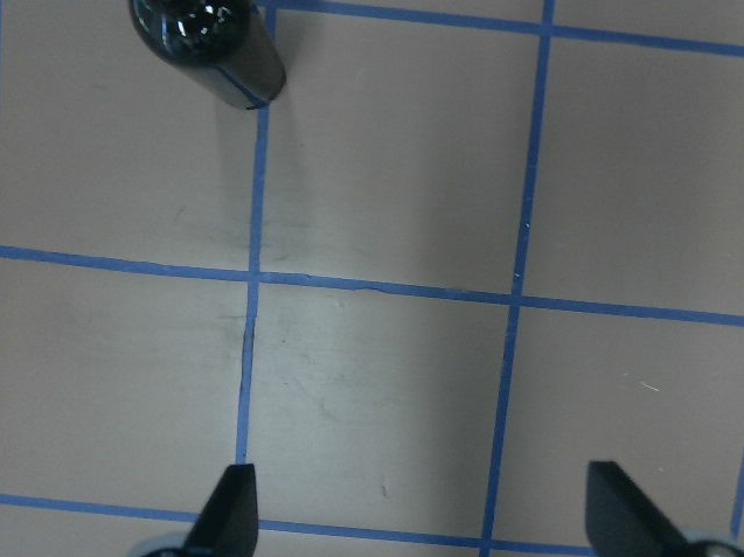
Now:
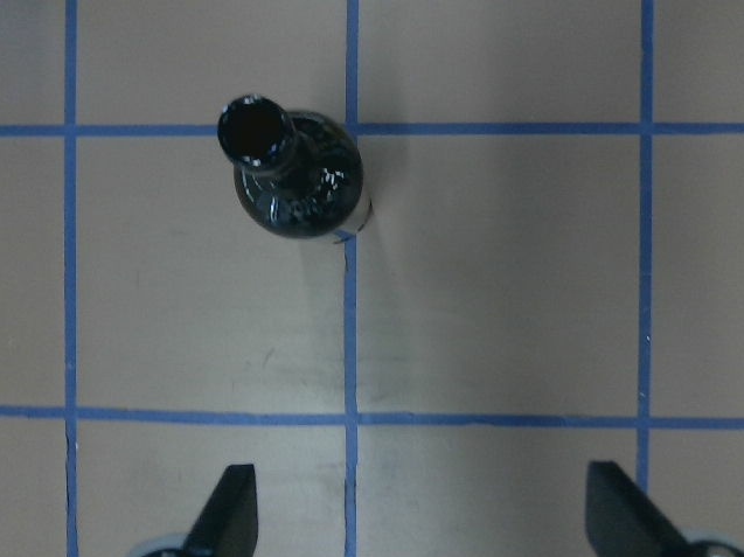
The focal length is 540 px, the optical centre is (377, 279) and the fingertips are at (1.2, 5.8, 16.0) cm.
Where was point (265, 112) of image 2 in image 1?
out of view
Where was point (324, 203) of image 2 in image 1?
[210, 34]
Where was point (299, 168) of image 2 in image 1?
out of view
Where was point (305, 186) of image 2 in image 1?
[187, 5]
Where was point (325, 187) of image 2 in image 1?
[210, 17]
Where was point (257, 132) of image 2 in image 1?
out of view
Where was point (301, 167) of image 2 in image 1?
out of view
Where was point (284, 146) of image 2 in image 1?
out of view
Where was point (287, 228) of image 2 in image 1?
[181, 57]
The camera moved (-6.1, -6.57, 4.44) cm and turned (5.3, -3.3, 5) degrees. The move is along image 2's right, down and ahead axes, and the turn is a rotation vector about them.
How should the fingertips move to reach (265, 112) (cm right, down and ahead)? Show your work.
Same point in image 1: out of view, so can't triangulate
Depth ≈ 20.1 cm
Right of the camera = (x − centre x) × depth ÷ focal length = (265 − 377) × 20.1 ÷ 540 = -4.2 cm
Down from the camera = (y − centre y) × depth ÷ focal length = (112 − 279) × 20.1 ÷ 540 = -6.2 cm
From the fingertips = (right, down, depth) − fingertips = (-4.2, -6.2, 20.1) − (1.2, 5.8, 16.0) = (-5.4, -12.0, 4.1) cm
Between the fingers? no
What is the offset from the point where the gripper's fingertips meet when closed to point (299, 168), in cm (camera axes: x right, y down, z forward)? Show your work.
Same point in image 1: out of view, so can't triangulate
Depth ≈ 23.6 cm
Right of the camera = (x − centre x) × depth ÷ focal length = (299 − 377) × 23.6 ÷ 540 = -3.4 cm
Down from the camera = (y − centre y) × depth ÷ focal length = (168 − 279) × 23.6 ÷ 540 = -4.9 cm
From the fingertips = (right, down, depth) − fingertips = (-3.4, -4.9, 23.6) − (1.2, 5.8, 16.0) = (-4.6, -10.7, 7.6) cm
Between the fingers? no
